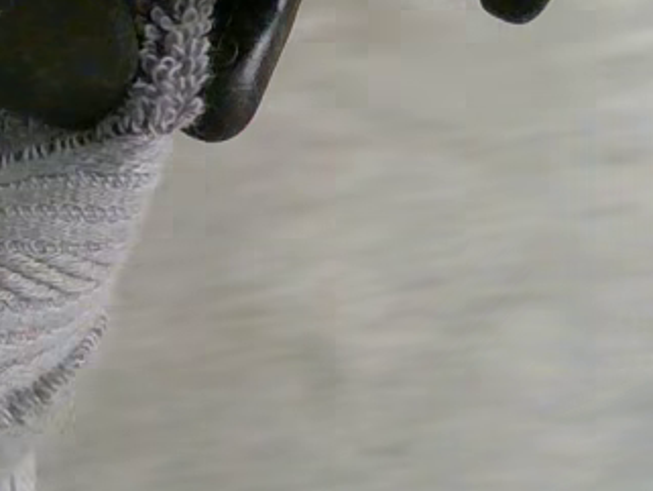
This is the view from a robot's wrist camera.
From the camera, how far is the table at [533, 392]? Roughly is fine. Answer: About 62 cm.
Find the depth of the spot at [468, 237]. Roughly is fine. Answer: About 63 cm.
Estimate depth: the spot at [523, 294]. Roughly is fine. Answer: About 64 cm.
